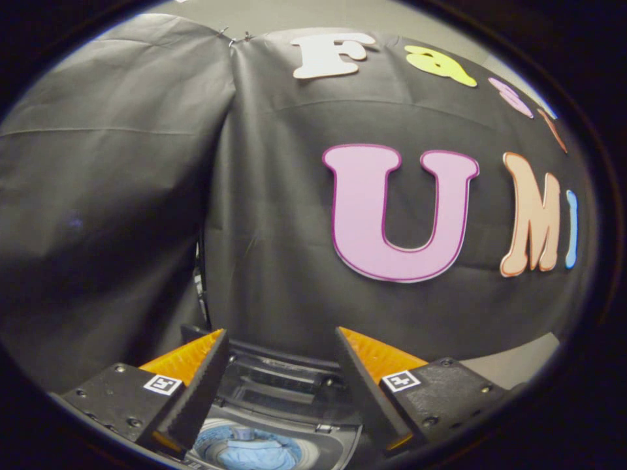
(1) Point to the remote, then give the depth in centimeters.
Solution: I don't see any remote in this image.
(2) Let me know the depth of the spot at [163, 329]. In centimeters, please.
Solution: 33 centimeters
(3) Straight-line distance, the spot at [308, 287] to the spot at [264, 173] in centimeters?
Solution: 29 centimeters
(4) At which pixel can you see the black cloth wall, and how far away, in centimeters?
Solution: [268, 215], 44 centimeters
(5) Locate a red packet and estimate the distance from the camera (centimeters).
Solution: I can't tell, because I don't see any red packet.
